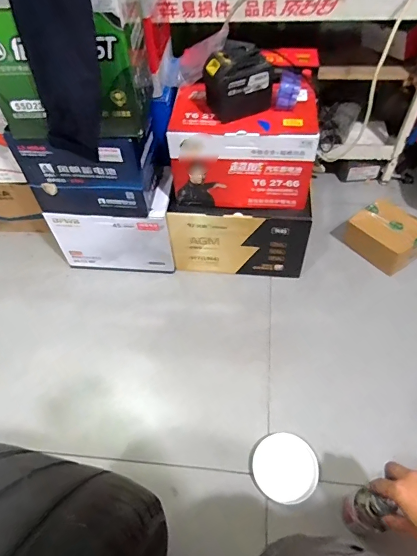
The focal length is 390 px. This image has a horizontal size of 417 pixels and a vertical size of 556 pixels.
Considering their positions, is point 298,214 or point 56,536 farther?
point 298,214

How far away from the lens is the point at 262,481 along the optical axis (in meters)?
0.71

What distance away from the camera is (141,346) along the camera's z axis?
0.90m

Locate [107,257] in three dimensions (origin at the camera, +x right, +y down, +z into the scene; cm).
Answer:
(-25.5, -5.2, 98.5)

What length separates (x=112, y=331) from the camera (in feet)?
3.06

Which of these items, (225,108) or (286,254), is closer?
(225,108)

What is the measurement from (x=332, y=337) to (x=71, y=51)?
0.75 metres

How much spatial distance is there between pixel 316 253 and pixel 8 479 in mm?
866

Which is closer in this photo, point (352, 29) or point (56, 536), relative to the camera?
point (56, 536)

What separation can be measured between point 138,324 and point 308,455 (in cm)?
46.5

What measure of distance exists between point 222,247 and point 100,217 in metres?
0.28

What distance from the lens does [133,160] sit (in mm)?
726

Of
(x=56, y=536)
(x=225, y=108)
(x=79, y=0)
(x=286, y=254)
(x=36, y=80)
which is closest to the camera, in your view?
(x=56, y=536)

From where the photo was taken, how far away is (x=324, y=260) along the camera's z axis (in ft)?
3.31

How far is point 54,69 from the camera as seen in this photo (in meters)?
0.54

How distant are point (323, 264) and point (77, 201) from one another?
2.010 ft

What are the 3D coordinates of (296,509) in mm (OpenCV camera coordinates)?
(153, 402, 680)

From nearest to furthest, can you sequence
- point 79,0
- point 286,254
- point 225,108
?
1. point 79,0
2. point 225,108
3. point 286,254

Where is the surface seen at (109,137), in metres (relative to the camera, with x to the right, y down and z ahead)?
(-0.172, -0.245, 0.684)

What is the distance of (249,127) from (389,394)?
2.032 ft

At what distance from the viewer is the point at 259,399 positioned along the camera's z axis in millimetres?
811

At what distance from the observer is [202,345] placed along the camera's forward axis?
87.4 centimetres

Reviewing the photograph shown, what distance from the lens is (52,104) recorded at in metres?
0.60
